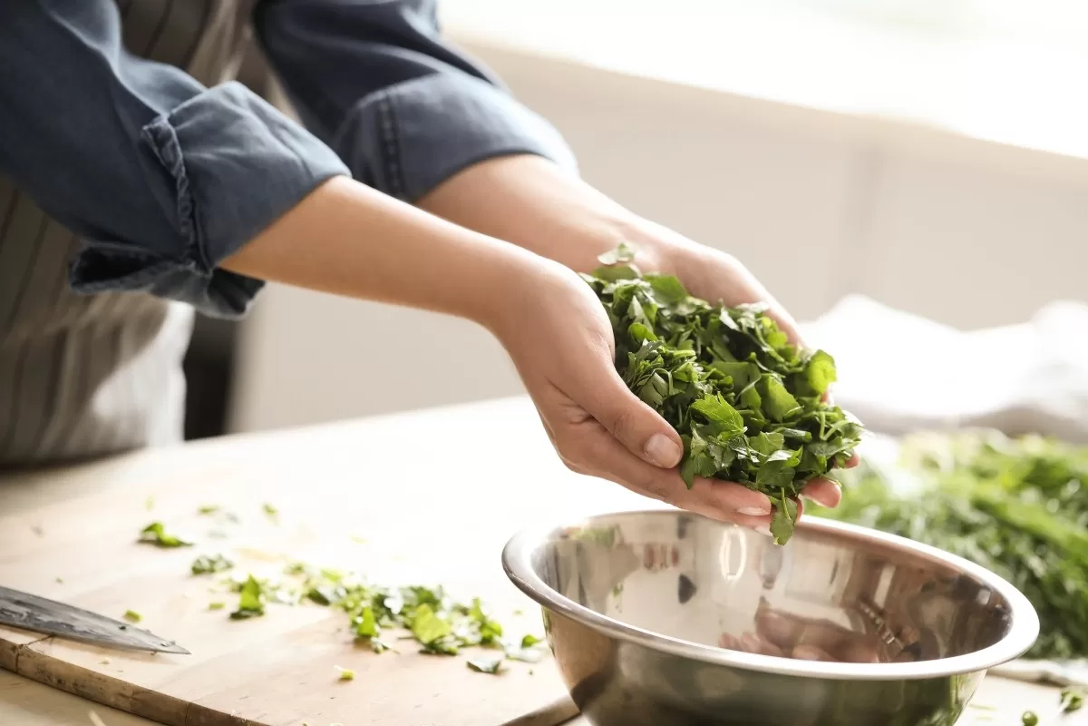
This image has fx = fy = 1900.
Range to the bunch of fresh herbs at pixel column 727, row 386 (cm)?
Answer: 103.5 cm
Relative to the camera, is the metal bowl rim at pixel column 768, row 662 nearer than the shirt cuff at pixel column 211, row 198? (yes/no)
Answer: Yes
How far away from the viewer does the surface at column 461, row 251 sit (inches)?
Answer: 40.8 in
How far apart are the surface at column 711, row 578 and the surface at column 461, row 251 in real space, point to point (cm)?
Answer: 23.2 cm
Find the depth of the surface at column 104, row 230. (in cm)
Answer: 108.6 cm
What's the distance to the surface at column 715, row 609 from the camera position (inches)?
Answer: 41.8 in
